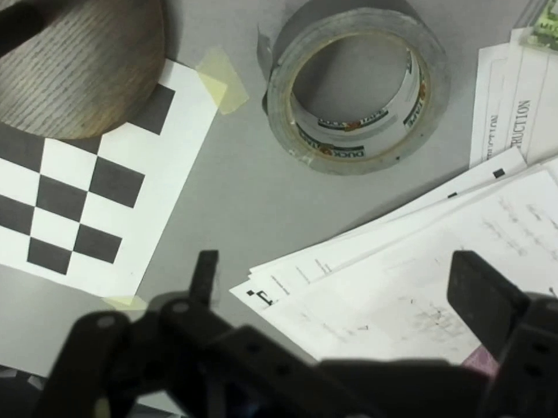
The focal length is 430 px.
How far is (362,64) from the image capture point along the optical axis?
0.920ft

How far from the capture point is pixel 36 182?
34.7 centimetres

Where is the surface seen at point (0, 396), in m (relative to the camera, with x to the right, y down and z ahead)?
(-1.436, 0.969, 2.107)

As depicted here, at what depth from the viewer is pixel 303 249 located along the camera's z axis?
38.6cm

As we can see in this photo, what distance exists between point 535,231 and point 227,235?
0.829 ft

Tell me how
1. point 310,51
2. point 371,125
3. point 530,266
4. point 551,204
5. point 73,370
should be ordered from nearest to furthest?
point 73,370 < point 310,51 < point 371,125 < point 551,204 < point 530,266

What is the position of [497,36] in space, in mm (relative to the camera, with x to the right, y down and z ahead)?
(131, -104, 268)

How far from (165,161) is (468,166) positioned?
0.755ft

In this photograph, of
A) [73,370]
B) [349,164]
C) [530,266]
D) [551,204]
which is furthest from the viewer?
[530,266]

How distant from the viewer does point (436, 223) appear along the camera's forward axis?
35.9 centimetres

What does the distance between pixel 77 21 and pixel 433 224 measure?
299 millimetres

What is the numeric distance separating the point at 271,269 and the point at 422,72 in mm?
228

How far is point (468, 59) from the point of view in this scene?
0.277m

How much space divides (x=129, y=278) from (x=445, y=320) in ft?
1.047

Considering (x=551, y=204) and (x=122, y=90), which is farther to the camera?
(x=551, y=204)

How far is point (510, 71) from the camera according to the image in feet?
0.919

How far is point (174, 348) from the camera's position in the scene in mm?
111

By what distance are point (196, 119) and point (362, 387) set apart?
0.253 meters

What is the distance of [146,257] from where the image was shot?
0.399 m

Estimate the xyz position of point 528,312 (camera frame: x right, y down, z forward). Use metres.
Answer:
(0.065, 0.027, 0.118)

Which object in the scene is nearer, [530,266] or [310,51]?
[310,51]

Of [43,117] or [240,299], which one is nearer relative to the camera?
[43,117]

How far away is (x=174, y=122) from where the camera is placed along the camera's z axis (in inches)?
12.17
